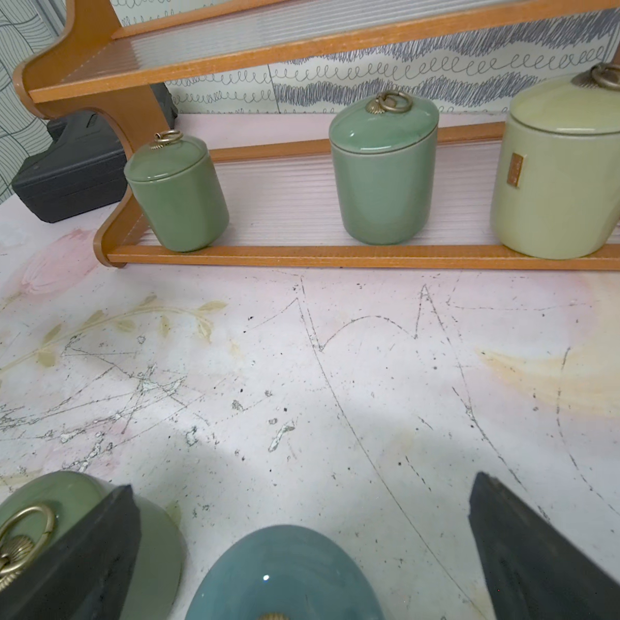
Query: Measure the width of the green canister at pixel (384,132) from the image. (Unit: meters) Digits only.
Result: 0.075
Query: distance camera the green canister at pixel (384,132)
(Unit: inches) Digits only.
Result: 9.4
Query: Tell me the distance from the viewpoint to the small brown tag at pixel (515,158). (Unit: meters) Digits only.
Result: 0.223
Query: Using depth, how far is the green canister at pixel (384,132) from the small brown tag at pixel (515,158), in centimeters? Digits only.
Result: 8.5
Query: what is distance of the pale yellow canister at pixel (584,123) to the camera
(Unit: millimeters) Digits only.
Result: 191
